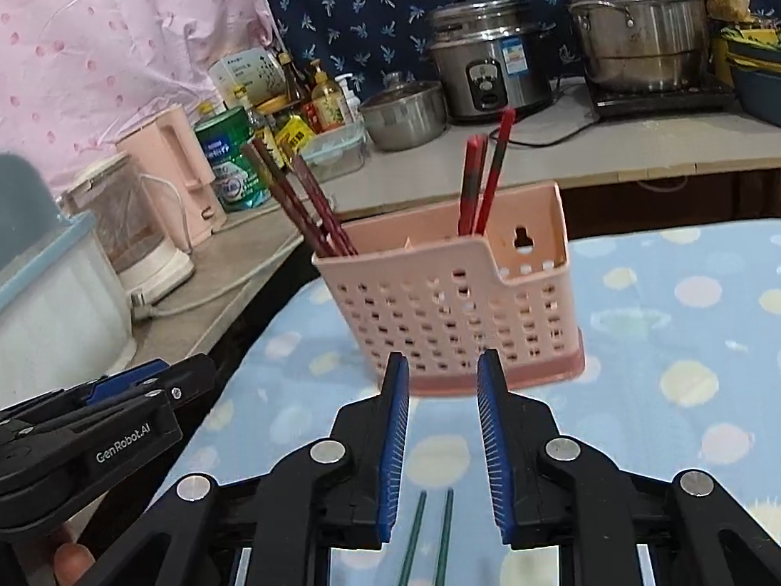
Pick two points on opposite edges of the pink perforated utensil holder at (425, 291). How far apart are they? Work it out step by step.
True span ≈ 15.8 cm
Edges: (432, 205), (466, 393)
Apparent span = √((466 - 432)² + (393 - 205)²) = 191 px
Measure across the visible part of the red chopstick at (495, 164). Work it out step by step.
True span ≈ 8.7 cm
Edges: (477, 234), (511, 108)
Apparent span = √((511 - 477)² + (234 - 108)²) = 131 px
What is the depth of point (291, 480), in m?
0.067
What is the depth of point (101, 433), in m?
0.100
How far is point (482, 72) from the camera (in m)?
0.821
